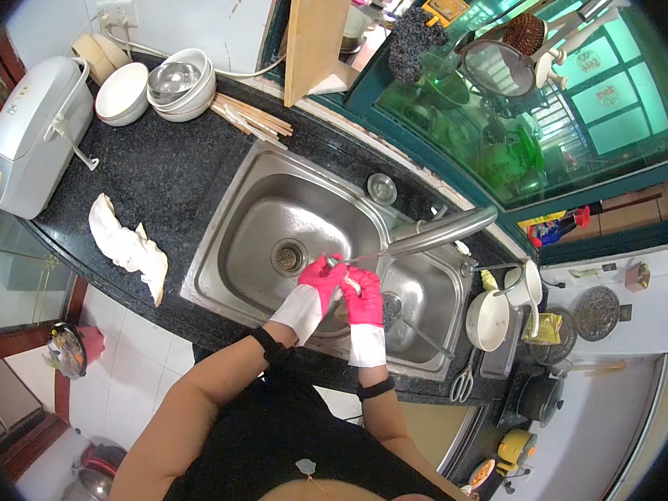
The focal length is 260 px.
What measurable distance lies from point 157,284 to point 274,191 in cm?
38.9

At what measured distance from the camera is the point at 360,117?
516 millimetres

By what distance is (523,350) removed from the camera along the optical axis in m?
0.799

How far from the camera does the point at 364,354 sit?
0.418 meters

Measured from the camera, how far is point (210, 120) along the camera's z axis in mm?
487

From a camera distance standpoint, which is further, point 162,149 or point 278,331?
point 162,149

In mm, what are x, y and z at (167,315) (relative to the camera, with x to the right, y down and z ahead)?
(-322, 127, 412)

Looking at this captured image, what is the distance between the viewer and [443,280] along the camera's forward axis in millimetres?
928

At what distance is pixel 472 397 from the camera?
69.2 centimetres

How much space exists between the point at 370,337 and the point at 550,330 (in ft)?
2.736

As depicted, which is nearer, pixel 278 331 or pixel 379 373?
pixel 278 331

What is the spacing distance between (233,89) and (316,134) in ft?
0.759

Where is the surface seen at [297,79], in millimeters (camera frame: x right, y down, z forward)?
(-65, -313, 391)

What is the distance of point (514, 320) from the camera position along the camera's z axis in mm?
810

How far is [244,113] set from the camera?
505 millimetres

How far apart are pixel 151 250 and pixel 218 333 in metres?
0.209

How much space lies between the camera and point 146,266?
396mm

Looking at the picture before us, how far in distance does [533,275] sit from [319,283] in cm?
77.8

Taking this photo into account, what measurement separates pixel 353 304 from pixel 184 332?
330 mm

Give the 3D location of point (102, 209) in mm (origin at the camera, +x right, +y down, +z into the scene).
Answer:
(-483, -85, 365)
